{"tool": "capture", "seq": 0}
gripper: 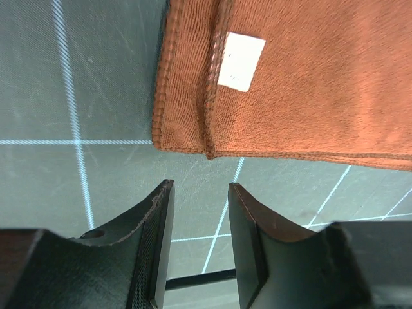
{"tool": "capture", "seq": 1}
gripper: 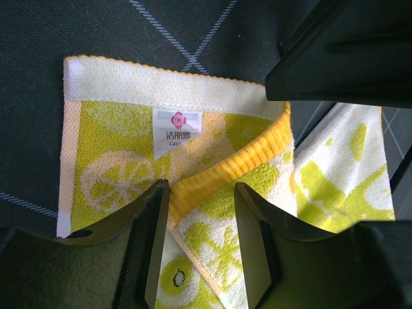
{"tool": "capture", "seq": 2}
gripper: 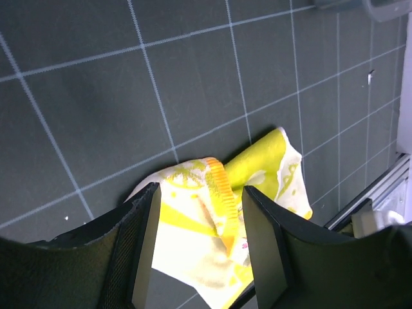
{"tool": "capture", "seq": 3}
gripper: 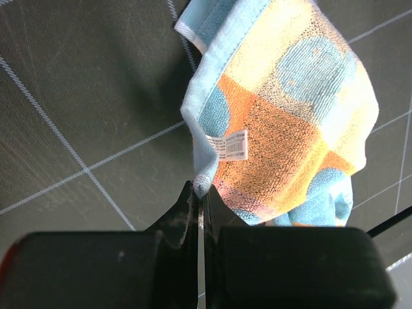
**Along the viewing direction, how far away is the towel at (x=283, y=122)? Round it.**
Looking through the camera, the towel at (x=283, y=122) is about 7 inches away.

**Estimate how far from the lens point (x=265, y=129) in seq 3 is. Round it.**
Looking through the camera, point (x=265, y=129) in seq 3 is about 7 inches away.

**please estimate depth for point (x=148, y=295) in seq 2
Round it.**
The range from the camera to point (x=148, y=295) in seq 2 is 12 inches.

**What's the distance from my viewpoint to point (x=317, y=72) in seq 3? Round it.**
The distance between the lens and point (x=317, y=72) in seq 3 is 6 inches.

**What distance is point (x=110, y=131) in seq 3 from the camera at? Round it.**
Seen from the camera, point (x=110, y=131) in seq 3 lies at a depth of 7 inches.

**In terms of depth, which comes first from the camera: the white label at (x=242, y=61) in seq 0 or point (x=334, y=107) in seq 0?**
Of point (x=334, y=107) in seq 0 and the white label at (x=242, y=61) in seq 0, the one nearer the lens is the white label at (x=242, y=61) in seq 0.

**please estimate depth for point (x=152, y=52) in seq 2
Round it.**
In camera coordinates, point (x=152, y=52) in seq 2 has a depth of 10 inches.

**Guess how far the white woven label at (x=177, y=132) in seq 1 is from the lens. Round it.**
The camera is separated from the white woven label at (x=177, y=132) in seq 1 by 6 inches.

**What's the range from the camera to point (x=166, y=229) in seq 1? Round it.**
The camera sees point (x=166, y=229) in seq 1 at a depth of 6 inches.

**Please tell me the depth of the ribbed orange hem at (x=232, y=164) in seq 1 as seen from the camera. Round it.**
The ribbed orange hem at (x=232, y=164) in seq 1 is at a depth of 6 inches.

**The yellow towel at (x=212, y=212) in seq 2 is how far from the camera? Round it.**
The range from the camera to the yellow towel at (x=212, y=212) in seq 2 is 12 inches.

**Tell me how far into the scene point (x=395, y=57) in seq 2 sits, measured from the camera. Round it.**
The distance between the lens and point (x=395, y=57) in seq 2 is 20 inches.

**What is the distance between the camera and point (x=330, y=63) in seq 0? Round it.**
The distance from the camera to point (x=330, y=63) in seq 0 comes out to 5 inches.

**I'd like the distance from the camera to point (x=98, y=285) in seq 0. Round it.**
The camera sees point (x=98, y=285) in seq 0 at a depth of 2 inches.

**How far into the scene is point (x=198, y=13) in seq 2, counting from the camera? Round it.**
The estimated depth of point (x=198, y=13) in seq 2 from the camera is 10 inches.

